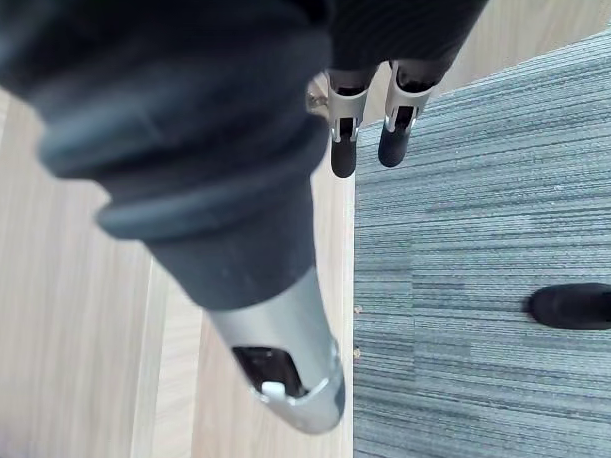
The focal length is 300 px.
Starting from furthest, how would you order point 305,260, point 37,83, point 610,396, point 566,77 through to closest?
point 566,77, point 610,396, point 305,260, point 37,83

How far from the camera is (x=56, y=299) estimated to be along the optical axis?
26.5 cm

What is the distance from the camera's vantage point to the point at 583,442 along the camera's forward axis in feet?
1.370

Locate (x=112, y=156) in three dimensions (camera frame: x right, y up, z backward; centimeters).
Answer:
(-2.6, 1.0, -4.1)

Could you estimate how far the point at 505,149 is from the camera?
1.790 feet

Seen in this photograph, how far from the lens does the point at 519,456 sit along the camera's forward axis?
44.8cm

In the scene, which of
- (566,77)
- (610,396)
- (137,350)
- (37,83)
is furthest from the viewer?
(566,77)

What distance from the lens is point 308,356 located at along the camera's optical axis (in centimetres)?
6.7

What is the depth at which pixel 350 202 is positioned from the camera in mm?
637

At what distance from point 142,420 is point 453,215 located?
55.1 centimetres

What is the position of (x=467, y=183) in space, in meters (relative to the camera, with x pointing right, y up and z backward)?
(0.297, 0.083, -0.563)

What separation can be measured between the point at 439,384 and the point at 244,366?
569mm

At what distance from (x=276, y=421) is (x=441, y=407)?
0.299 m

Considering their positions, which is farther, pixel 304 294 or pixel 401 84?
pixel 401 84

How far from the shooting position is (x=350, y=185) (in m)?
0.643

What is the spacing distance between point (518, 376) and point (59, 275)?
62.7cm

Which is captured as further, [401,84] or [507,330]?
[507,330]

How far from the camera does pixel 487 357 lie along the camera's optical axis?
1.621ft

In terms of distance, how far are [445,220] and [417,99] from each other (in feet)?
1.565

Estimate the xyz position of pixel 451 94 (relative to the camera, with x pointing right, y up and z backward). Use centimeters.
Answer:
(28.5, 26.2, -60.9)

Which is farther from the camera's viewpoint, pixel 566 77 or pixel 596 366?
pixel 566 77

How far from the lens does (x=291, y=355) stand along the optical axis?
2.55 inches

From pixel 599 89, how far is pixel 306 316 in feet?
2.255
